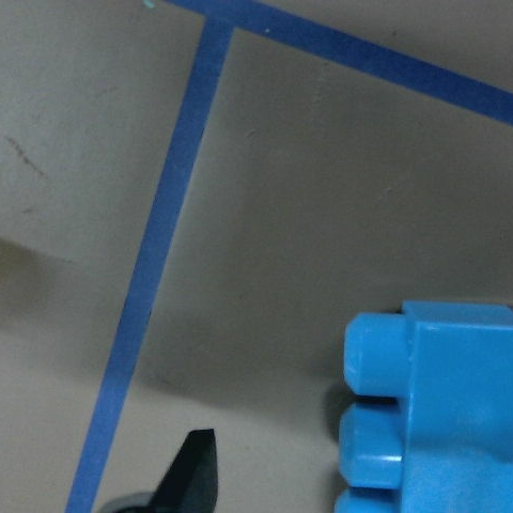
- Measure the sideways offset of the blue block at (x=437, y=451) from the jaws. (Unit: cm) Digits only. Count right as positive.
= 2.0
- How far away does the blue block sit from the point where this was shot (cm)? Digits only.
= 15.2
